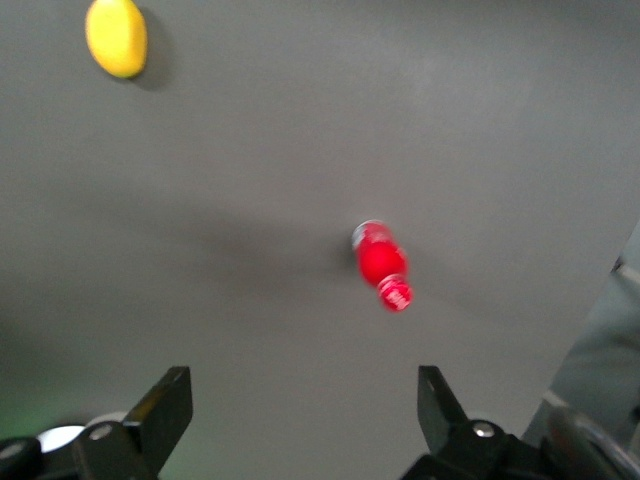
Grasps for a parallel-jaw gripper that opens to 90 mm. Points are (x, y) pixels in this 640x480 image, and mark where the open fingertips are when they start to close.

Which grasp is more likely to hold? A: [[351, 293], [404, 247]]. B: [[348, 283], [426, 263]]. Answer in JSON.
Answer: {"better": "B", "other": "slips"}

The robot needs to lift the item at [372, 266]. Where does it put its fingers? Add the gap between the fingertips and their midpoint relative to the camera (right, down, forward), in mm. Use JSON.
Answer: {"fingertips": [[355, 287], [422, 269]], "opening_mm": 64, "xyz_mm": [60, 36, 363]}

